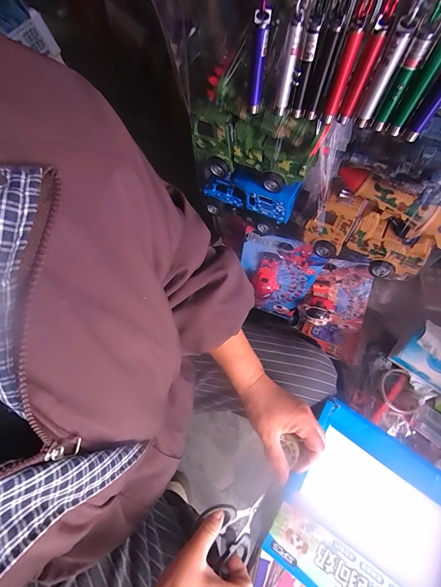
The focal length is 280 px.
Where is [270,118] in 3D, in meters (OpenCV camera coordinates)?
(0.047, -0.167, 0.267)

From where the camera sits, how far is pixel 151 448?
0.346m

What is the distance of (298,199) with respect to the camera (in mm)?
400

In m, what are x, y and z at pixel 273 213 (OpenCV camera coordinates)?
(0.073, -0.109, 0.385)

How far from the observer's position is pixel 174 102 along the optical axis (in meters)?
1.282

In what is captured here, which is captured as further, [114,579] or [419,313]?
[419,313]

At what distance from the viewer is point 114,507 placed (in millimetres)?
320

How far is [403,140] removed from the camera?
23.3 cm

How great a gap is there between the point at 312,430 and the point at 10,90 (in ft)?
1.308

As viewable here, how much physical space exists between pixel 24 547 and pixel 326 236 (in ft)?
1.288

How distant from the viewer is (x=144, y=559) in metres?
0.380

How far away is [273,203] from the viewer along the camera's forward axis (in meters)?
0.367

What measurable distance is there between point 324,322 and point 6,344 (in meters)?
0.528

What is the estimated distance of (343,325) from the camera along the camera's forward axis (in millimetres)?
639

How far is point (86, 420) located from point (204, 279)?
0.191m

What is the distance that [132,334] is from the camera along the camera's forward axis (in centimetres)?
23.6

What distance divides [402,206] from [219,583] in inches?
17.84

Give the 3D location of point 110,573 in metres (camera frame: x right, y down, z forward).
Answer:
(-0.139, 0.354, 0.354)

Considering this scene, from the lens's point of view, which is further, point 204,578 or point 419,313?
point 419,313

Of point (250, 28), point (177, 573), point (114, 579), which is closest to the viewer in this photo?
point (250, 28)

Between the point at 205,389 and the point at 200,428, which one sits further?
the point at 200,428

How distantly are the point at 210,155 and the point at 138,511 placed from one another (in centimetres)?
44.7

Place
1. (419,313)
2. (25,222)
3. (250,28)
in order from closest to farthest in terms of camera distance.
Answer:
(25,222) < (250,28) < (419,313)
